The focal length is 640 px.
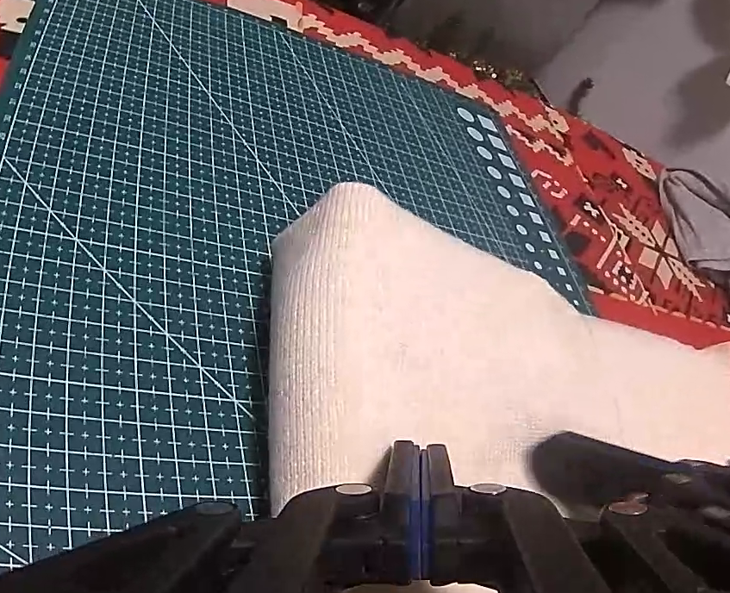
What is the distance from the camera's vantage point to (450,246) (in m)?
0.220

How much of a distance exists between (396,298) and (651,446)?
14.7 centimetres

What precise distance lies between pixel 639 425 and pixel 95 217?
0.234 metres

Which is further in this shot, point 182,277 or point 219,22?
point 219,22

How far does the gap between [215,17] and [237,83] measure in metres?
0.061

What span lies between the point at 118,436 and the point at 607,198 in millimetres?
399

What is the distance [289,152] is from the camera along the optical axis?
278 millimetres

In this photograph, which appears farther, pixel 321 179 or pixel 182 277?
pixel 321 179

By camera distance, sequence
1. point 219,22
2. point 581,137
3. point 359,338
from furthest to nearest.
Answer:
point 581,137 > point 219,22 > point 359,338

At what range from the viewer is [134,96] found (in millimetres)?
246

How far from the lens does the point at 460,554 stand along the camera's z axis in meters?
0.102

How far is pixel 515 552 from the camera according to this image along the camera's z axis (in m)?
0.084

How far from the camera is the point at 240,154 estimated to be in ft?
0.847

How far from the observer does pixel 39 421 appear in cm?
15.0

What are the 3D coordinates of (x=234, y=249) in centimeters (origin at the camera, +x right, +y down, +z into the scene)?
(-4.6, -1.7, 22.5)

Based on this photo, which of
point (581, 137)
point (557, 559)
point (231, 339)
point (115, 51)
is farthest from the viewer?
point (581, 137)

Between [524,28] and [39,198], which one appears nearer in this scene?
[39,198]

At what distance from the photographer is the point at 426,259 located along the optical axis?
8.21 inches

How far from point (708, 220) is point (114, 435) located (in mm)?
491

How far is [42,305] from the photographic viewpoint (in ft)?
0.559

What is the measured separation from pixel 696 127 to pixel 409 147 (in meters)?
1.375

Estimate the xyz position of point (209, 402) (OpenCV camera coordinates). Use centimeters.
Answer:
(-4.6, 3.1, 18.2)

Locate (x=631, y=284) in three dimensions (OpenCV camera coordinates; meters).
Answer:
(0.170, -0.009, 0.387)
